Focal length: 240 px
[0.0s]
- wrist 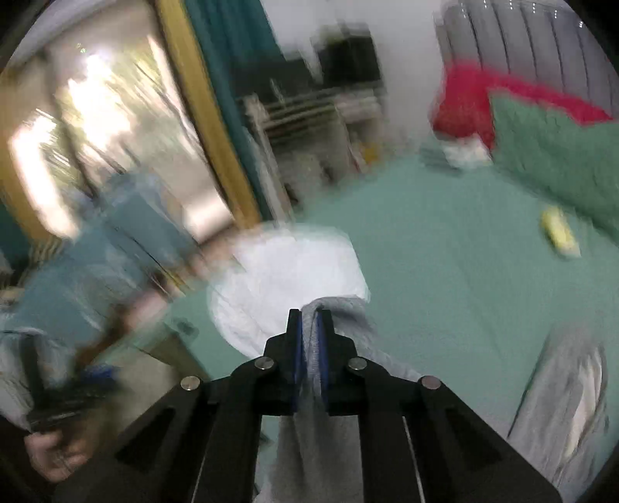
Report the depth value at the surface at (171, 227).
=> 81.3 cm
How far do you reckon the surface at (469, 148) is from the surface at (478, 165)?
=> 11.7 cm
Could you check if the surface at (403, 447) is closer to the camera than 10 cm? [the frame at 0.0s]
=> Yes
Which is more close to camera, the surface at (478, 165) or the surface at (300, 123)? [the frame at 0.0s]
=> The surface at (478, 165)
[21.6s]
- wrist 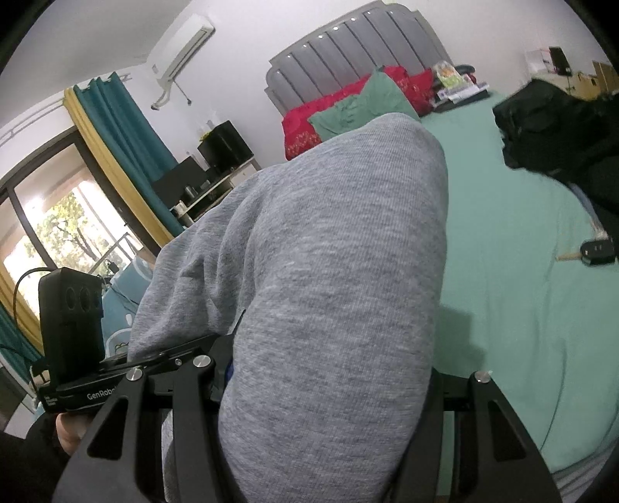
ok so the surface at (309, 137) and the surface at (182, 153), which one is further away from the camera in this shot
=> The surface at (182, 153)
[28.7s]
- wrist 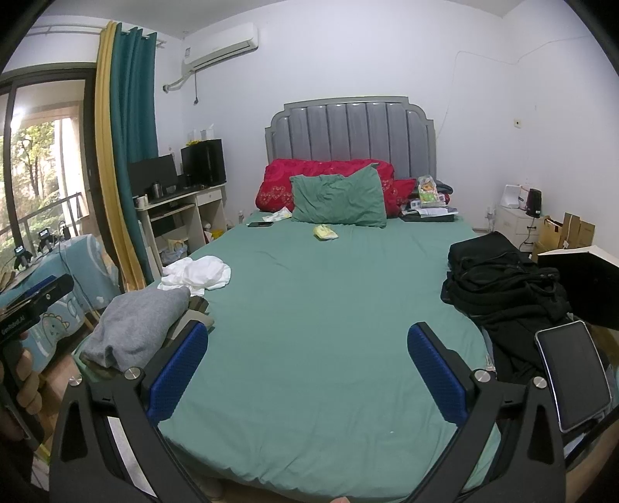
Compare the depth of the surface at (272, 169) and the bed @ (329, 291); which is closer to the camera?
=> The bed @ (329, 291)
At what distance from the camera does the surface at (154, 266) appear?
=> 162.8 cm
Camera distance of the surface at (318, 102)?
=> 172.0 cm
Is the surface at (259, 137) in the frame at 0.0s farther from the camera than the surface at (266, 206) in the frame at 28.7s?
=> No
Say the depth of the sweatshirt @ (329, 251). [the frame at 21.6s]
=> 7.2 cm
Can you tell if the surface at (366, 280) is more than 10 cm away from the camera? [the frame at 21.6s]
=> No
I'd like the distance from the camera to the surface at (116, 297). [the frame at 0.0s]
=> 76.0 cm
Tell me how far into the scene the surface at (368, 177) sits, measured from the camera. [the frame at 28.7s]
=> 128.2 cm
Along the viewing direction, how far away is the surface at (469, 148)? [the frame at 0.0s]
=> 76.0 cm
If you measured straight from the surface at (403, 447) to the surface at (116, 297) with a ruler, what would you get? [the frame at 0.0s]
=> 110.6 cm
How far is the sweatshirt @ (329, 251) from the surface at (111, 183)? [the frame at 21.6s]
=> 207.2 cm
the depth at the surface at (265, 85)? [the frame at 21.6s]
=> 164.8 cm
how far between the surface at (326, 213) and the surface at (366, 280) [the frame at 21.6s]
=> 2.9 cm
